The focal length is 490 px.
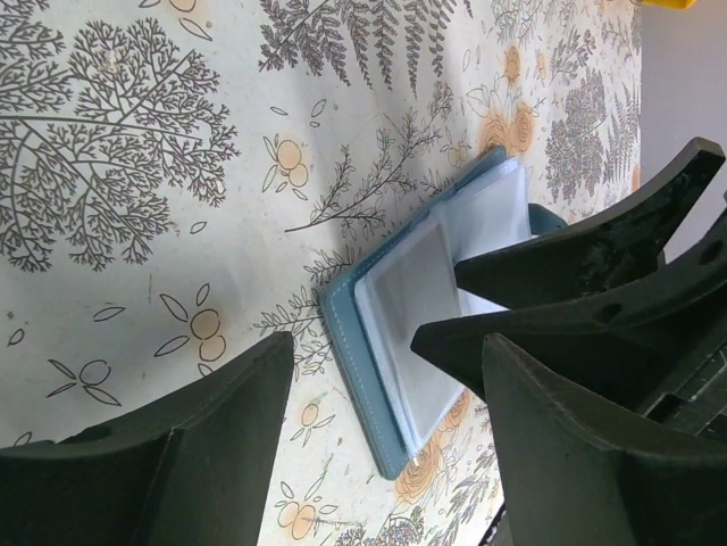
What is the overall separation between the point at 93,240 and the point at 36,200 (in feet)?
0.047

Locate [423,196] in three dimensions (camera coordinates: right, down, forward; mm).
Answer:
(28, -35, 225)

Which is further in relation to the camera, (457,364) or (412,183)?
(412,183)

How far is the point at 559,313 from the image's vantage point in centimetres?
16.3

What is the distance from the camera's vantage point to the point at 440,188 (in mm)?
235

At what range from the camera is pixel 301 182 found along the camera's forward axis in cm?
16.9

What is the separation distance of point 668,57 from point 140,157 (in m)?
0.597

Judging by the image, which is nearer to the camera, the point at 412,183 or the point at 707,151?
the point at 707,151

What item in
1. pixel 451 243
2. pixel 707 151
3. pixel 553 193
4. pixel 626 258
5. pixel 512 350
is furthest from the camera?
pixel 553 193

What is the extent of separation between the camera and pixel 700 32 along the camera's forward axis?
1.632 feet

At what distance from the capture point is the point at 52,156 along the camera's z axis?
0.373 feet

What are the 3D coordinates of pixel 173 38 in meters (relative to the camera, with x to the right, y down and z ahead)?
(-0.050, -0.062, 0.132)

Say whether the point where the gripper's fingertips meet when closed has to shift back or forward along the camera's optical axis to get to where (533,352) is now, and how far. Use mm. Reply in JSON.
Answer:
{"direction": "forward", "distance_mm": 20}

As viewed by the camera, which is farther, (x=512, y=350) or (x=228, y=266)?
(x=228, y=266)

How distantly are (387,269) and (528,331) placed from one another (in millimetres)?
64

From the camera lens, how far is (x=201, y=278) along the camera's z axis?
0.144 m

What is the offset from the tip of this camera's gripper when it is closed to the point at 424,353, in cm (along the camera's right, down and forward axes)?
(1.7, 1.2, 4.5)

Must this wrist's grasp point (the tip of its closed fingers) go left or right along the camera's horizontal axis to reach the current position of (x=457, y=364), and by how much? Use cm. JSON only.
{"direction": "right", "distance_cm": 2.9}

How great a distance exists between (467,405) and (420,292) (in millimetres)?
95

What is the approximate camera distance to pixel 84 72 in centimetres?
11.7

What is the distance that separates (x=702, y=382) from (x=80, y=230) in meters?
0.179

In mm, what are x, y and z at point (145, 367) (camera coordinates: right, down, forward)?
(-58, 26, 134)

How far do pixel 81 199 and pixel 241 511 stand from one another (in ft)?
0.262

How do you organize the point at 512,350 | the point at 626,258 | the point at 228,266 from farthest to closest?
1. the point at 626,258
2. the point at 228,266
3. the point at 512,350

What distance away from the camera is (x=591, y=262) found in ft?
0.695

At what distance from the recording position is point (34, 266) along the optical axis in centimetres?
11.3

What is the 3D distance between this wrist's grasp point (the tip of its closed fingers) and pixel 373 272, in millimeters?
52
